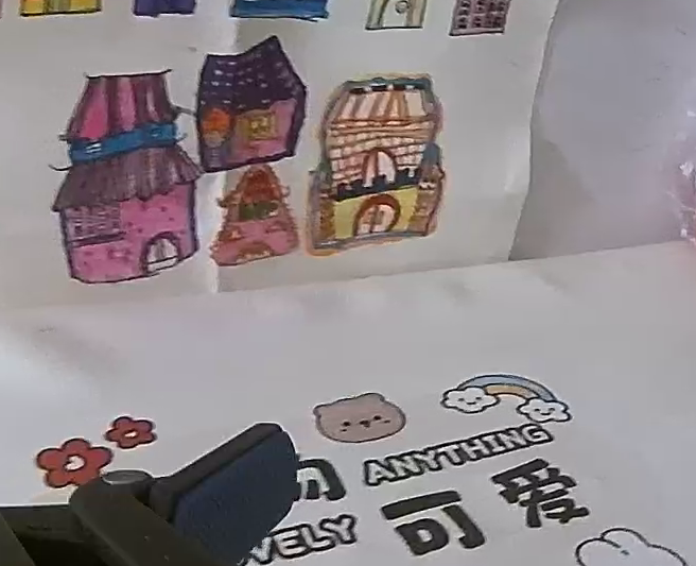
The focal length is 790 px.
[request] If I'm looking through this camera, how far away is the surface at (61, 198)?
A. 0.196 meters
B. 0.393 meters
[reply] B. 0.393 meters
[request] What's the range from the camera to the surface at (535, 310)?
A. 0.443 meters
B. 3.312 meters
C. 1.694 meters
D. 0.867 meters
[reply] A. 0.443 meters
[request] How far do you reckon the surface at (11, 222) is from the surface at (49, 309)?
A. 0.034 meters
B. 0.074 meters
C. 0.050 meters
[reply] C. 0.050 meters
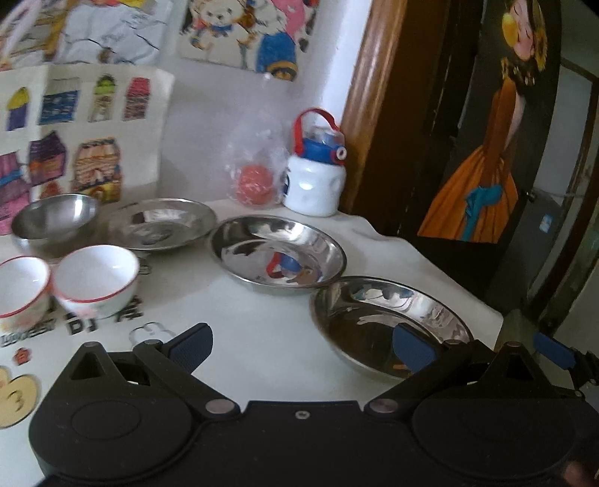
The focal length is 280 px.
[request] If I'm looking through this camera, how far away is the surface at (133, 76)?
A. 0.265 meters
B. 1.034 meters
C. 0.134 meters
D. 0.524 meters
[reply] A. 0.265 meters
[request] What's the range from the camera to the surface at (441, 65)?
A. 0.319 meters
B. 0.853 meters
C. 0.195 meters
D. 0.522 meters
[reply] D. 0.522 meters
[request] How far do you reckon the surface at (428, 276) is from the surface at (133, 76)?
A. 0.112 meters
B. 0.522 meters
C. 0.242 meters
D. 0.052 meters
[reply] B. 0.522 meters
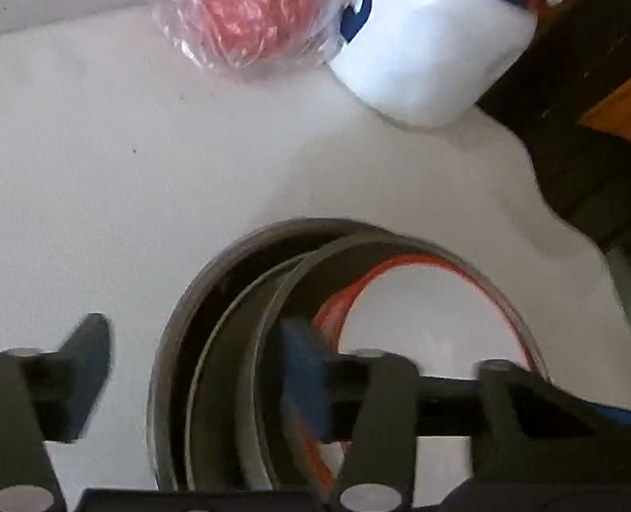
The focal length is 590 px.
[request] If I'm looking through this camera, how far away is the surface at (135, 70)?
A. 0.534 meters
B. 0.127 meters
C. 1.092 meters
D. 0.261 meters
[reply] D. 0.261 meters
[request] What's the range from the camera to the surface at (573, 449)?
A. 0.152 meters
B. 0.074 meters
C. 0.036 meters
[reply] B. 0.074 meters
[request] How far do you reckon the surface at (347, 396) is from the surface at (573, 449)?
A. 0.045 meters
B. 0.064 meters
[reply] A. 0.045 meters
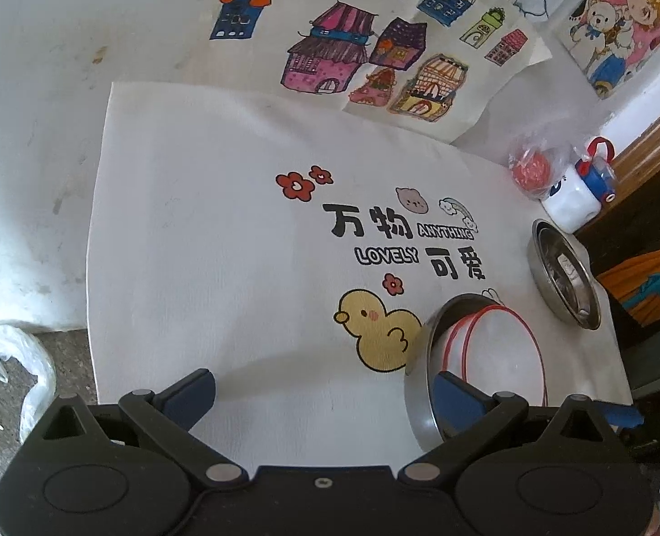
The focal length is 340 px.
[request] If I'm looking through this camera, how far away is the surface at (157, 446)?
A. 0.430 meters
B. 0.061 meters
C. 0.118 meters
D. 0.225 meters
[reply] B. 0.061 meters
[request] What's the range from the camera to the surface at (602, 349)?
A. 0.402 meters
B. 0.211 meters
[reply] A. 0.402 meters
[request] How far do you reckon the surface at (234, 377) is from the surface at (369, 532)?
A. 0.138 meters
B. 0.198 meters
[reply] A. 0.138 meters
